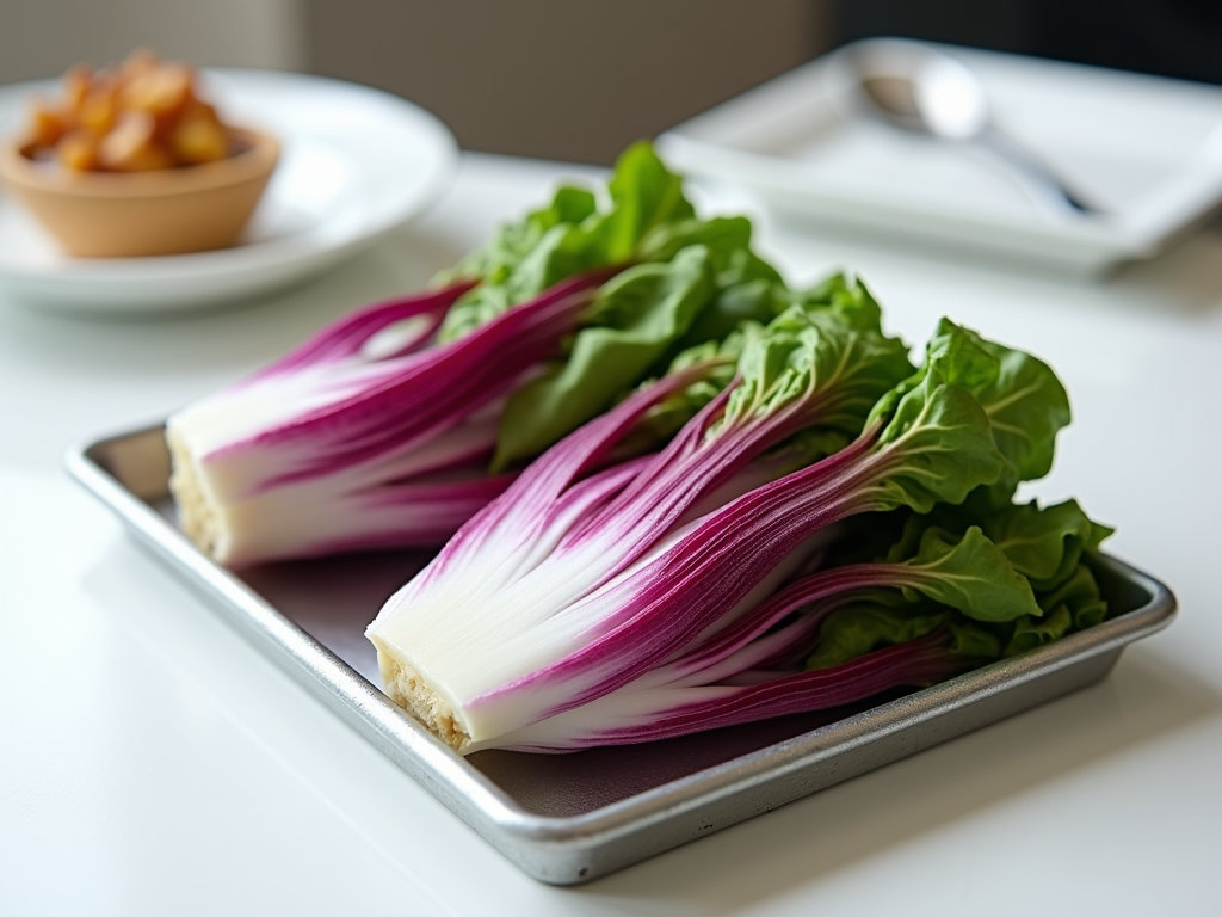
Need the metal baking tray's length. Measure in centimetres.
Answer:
27.3 cm.
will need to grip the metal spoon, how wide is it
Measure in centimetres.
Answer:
3.6 cm.
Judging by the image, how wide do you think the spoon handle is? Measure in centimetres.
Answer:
1.0 cm.
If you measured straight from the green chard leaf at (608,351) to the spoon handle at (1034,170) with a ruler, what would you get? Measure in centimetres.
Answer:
38.6 cm.
